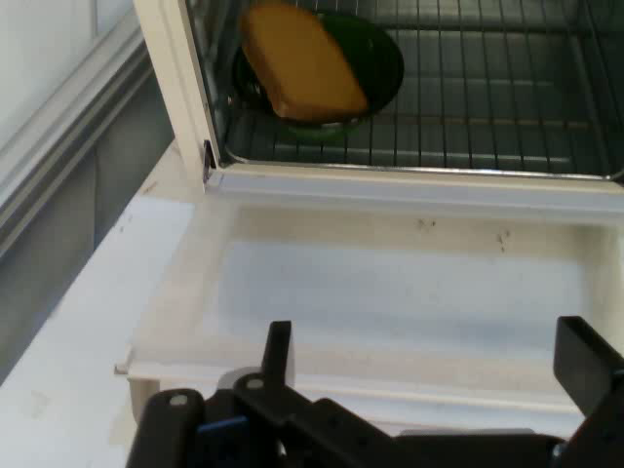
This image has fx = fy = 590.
Prompt: Guess how far the green dish located at (375, 54) is from the lens. Roughly is fine.
Response: Approximately 59 cm.

Prompt: please estimate depth for point (351, 97)
Roughly is fine.
Response: Approximately 56 cm.

Prompt: When you look at this photo, can you tell me which of the two, point (266, 192) or the rack located at (488, 117), is positioned farther away from the camera that took it?
Response: The rack located at (488, 117).

Prompt: Work out how far point (537, 92) is from the camera's viewpoint. Roughly is fine.
Response: Approximately 65 cm.

